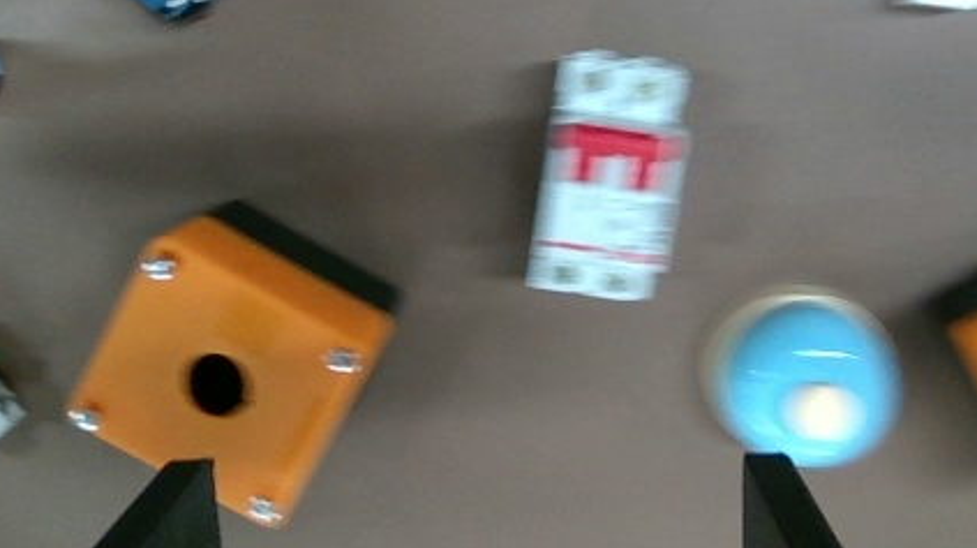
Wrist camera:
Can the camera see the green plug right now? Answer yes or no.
No
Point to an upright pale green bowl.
Not in view
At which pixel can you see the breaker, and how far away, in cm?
column 608, row 176, 26.3 centimeters
